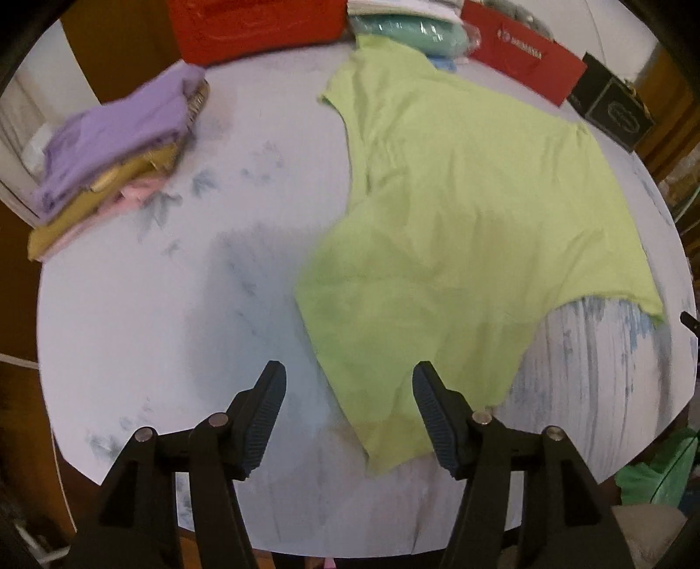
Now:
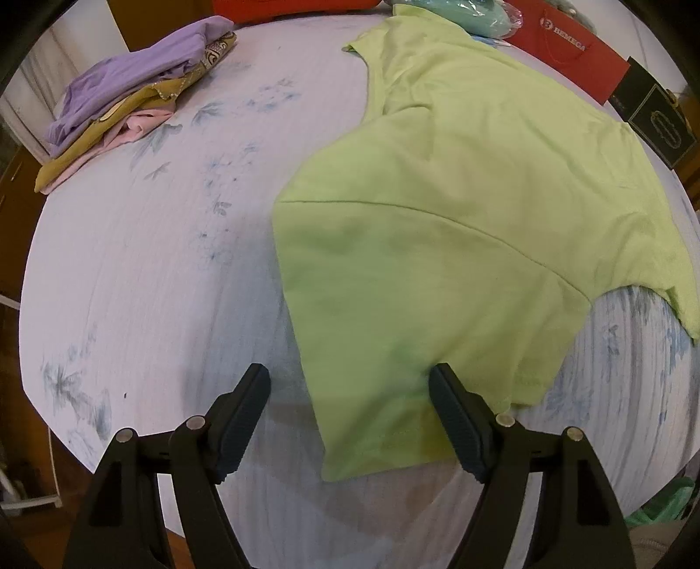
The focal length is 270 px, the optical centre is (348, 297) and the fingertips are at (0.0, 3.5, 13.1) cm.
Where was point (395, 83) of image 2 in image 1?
[373, 144]
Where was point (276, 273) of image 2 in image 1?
[306, 342]
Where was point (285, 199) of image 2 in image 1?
[304, 286]
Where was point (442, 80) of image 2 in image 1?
[411, 130]
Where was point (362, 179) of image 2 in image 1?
[360, 261]
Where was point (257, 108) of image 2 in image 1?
[252, 180]
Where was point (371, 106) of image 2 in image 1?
[355, 175]
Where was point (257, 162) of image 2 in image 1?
[268, 242]
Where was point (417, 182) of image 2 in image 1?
[403, 258]
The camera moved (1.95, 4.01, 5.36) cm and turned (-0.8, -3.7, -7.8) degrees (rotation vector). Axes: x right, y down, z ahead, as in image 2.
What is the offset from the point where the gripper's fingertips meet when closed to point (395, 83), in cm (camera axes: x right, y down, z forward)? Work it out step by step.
In image 1: (373, 144)
Lens distortion: too large to triangulate
Depth ~ 18.1 cm
Right of the camera ~ 4.2 cm
Down from the camera ~ -19.0 cm
Offset = (right, down, depth) - fingertips = (4.2, -19.0, 18.1) - (0.0, 3.5, 13.1) = (4.2, -22.5, 5.0) cm
Would closing now pinch that exact spot? no
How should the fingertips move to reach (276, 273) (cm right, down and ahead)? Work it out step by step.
In image 1: (306, 342)
Lens distortion: small
Without the rotation = (306, 342) rotated by (0.8, 3.7, 7.8) degrees = (318, 333)
Disparity in y = 333 - 273 = 60 px
Pixels from centre = 333 - 297 = 36 px
Depth = (focal length * move down - pixels from centre * move ahead) / disparity = (270 * 4.01 - 36 * 5.36) / 60 = (1082.7 - 192.96) / 60 = 889.74 / 60 = 14.8 cm
Right of the camera = (x - centre x) * depth / focal length = (276 - 348) * 14.8 / 270 = -3.9 cm
Down from the camera = (y - centre y) * depth / focal length = (273 - 297) * 14.8 / 270 = -1.3 cm
Offset = (right, down, depth) - fingertips = (-3.9, -1.3, 14.8) - (0.0, 3.5, 13.1) = (-3.9, -4.8, 1.7) cm
Would closing now pinch that exact spot? no
